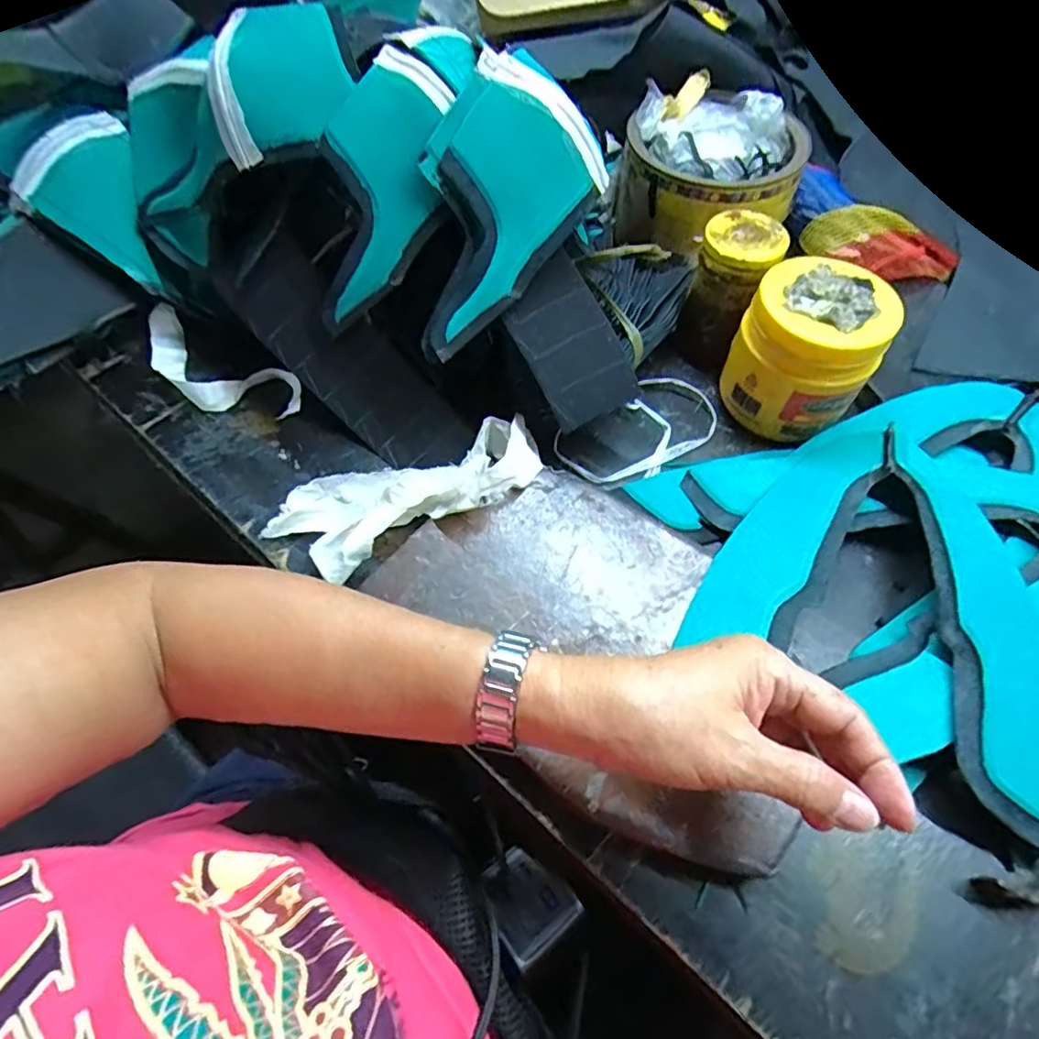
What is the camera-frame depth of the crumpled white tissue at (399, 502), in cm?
40.4
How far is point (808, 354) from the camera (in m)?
0.384
